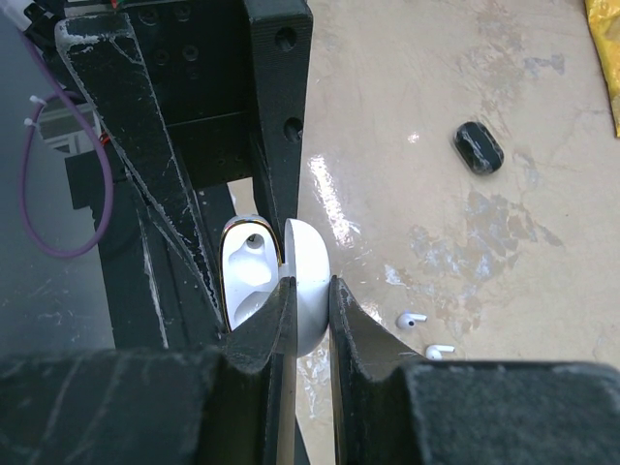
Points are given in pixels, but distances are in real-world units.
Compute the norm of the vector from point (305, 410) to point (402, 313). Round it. Roughly 14 cm
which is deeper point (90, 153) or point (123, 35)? Point (90, 153)
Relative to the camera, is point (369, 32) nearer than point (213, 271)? No
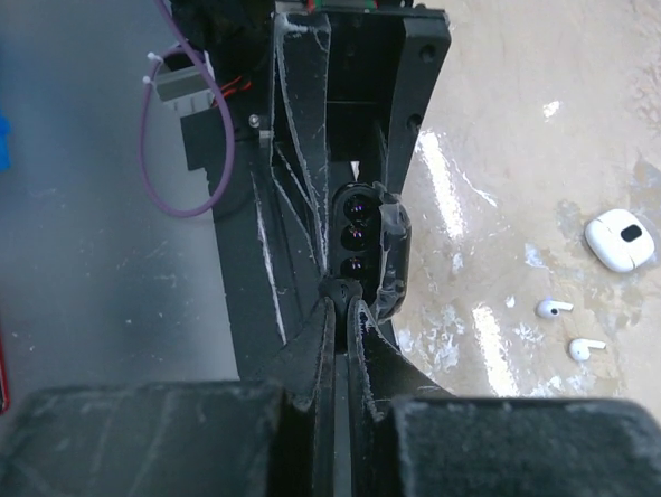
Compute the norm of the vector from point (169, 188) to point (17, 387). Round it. Roughly 25 cm
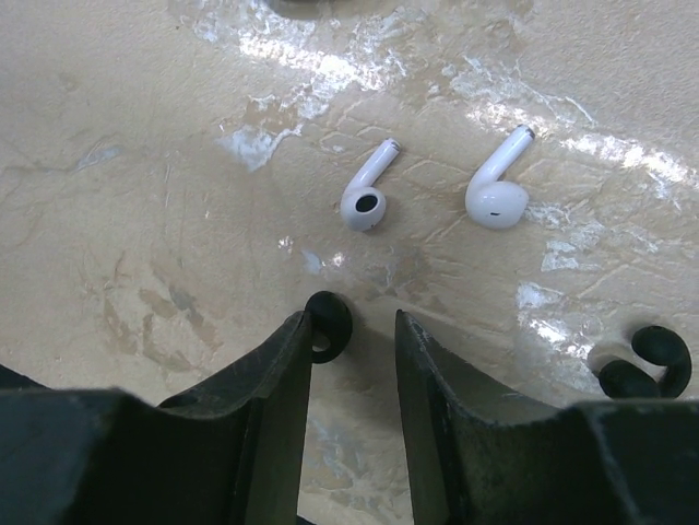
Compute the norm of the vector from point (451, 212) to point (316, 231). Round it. Roughly 5 cm
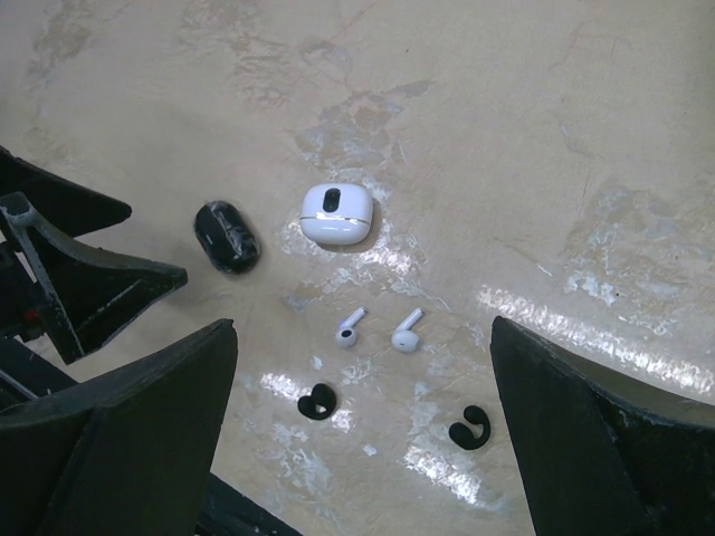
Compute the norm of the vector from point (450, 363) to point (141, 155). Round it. Roughly 34 cm
